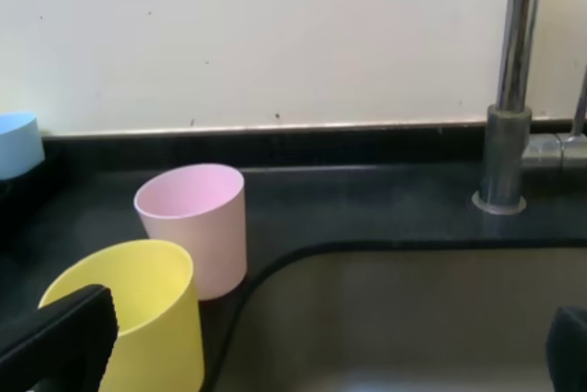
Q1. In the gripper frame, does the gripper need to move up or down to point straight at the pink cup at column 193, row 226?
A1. down

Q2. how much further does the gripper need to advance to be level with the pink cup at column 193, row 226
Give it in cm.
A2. 15.9

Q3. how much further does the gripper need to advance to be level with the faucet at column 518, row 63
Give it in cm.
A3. 28.5

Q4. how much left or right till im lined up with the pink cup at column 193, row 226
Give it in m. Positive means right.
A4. -0.092

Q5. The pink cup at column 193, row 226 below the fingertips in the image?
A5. no

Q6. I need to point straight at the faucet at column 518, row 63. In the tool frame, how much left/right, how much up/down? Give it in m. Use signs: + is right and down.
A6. [+0.145, +0.026]

